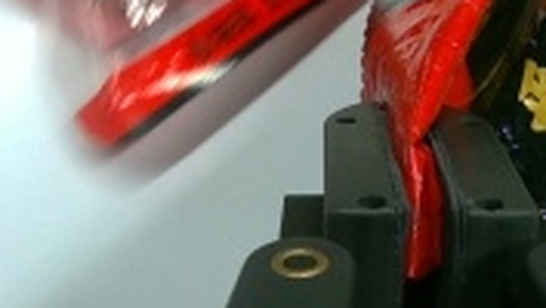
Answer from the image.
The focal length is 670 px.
<question>I'd like to know the distance between the surface at (186,167) and the surface at (124,115). Answer in mm.</question>
<answer>It comes to 20 millimetres.</answer>
<question>What's the 3D distance the surface at (516,35) to the surface at (414,100)? Answer in mm.</question>
<answer>It comes to 29 millimetres.</answer>
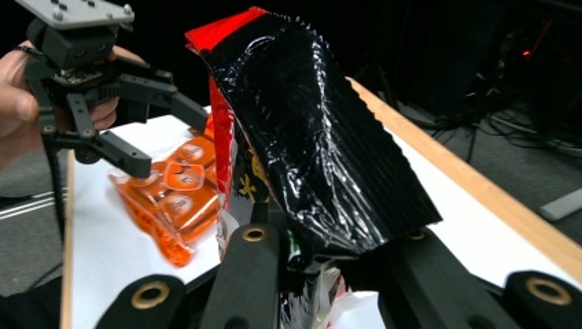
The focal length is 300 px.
<question>I'd like to know the distance between the surface at (43,276) and the surface at (449,55). Answer in mm.</question>
<answer>It comes to 1904 millimetres.</answer>
<question>What's the 3D distance the surface at (43,278) to the surface at (419,155)? Answer in mm.</question>
<answer>It comes to 1250 millimetres.</answer>
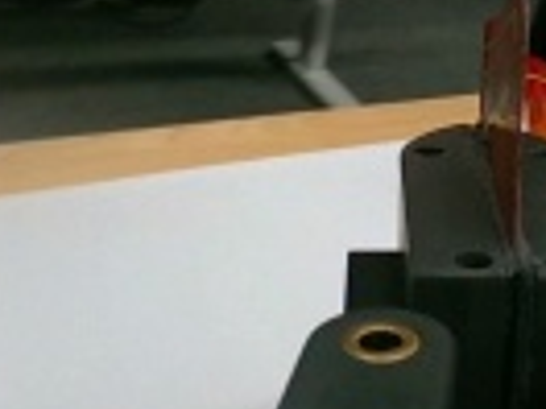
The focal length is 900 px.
<question>I'd like to know the distance between the surface at (361,22) and the surface at (22,92). Answer in mm.</question>
<answer>It comes to 919 millimetres.</answer>
<question>What's the 3D distance the surface at (134,307) to the surface at (241,6)? Answer in mm.</question>
<answer>It comes to 2091 millimetres.</answer>
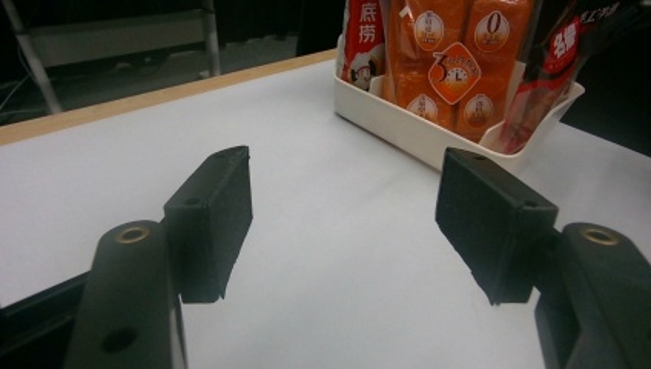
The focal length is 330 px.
<question>I'd like to know the distance between the surface at (23,123) and the surface at (453,65). Answer in mm.</question>
<answer>It comes to 466 millimetres.</answer>
<question>What's the 3D distance the surface at (479,132) to the surface at (155,143)? Answer in mm.</question>
<answer>It comes to 345 millimetres.</answer>
